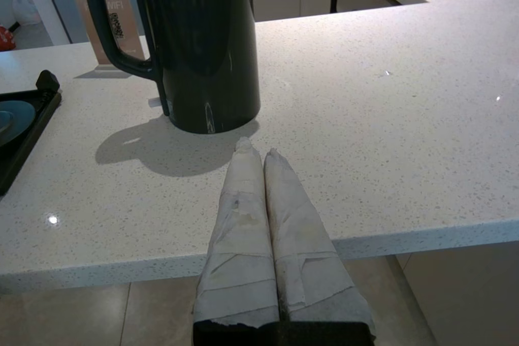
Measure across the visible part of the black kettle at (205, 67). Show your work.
Actual size ≈ 18.1 cm
Endpoints: (115, 67), (257, 67)
Size in pixels = 257 − 115 = 142 px
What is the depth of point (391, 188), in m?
0.35
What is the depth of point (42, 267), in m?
0.32
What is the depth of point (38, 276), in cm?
32.1
